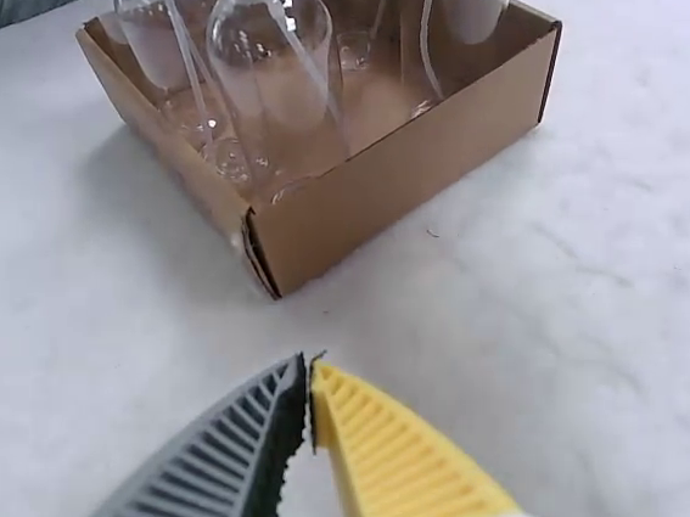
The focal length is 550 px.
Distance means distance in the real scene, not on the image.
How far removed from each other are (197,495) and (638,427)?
150 millimetres

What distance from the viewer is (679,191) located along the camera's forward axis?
231mm

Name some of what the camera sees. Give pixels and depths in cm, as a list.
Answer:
- box (365,197): 21.2 cm

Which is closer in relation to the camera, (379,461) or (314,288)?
(379,461)

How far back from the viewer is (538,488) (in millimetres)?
170

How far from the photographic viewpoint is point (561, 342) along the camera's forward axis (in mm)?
197

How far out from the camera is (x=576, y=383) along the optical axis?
0.616ft

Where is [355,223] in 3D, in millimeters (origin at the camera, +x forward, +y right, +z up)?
(219, 4, 14)

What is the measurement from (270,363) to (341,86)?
16.2 cm

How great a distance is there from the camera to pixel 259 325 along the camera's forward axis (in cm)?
21.6

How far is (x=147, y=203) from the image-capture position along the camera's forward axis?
263mm

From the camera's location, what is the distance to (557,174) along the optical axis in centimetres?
24.3

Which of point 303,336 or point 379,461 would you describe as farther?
point 303,336

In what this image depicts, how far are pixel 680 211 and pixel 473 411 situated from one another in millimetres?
124

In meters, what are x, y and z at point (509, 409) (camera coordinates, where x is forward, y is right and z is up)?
(0.185, 0.055, -0.051)

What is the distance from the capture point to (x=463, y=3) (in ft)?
0.831

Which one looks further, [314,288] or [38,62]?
[38,62]

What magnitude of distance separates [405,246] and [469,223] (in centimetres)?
2.9
